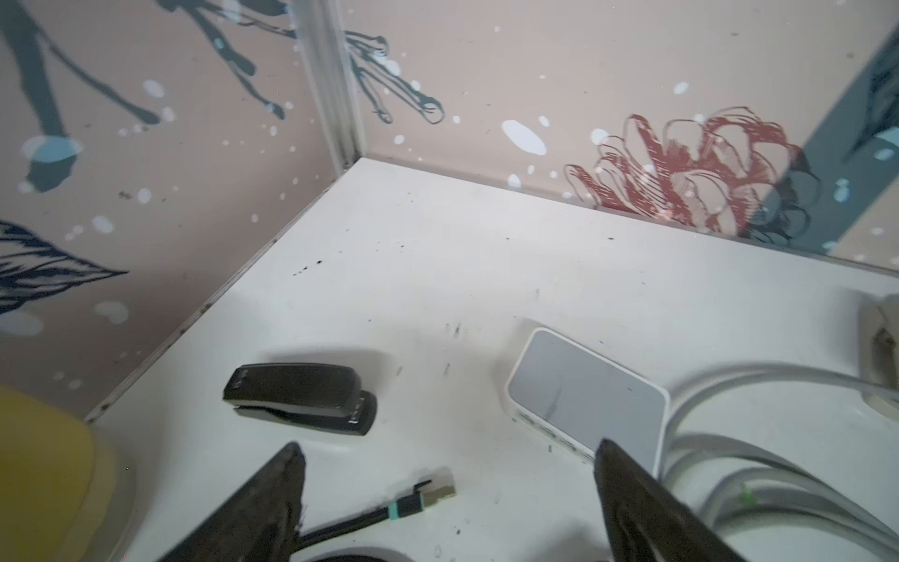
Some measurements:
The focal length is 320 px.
> Along the gripper's pointing direction, how far is the fingertip plane from the small white switch?
4.1 inches
> I need to center on the black stapler. Shift left or right?
left
> Forward gap along the gripper's pointing direction between gripper tips and the black stapler?
3.7 inches
> left or right to line up w/ the small white switch?
right
